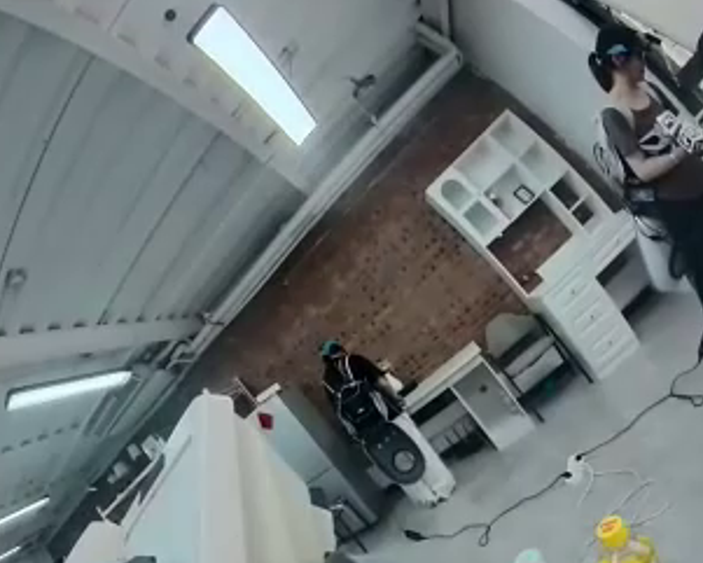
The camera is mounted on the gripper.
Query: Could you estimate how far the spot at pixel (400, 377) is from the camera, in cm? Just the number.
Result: 330.8
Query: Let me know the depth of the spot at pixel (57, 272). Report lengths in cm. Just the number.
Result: 177.7
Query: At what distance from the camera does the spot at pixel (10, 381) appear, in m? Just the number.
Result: 1.827
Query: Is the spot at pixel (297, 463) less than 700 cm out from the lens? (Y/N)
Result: Y
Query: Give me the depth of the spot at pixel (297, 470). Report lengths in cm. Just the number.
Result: 281.9
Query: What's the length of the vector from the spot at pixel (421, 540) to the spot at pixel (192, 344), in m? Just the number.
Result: 2.872
